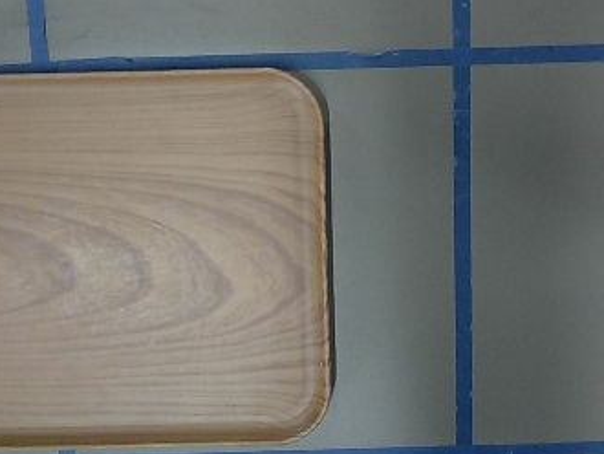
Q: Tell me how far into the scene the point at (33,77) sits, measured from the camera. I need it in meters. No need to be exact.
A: around 0.49 meters
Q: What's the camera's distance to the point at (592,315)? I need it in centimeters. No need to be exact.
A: around 51 centimeters
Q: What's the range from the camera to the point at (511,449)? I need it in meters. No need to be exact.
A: around 0.53 meters
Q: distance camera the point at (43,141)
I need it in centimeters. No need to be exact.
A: around 50 centimeters
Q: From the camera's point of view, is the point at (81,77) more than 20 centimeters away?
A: yes
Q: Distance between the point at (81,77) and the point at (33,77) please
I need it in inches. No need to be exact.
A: around 1 inch
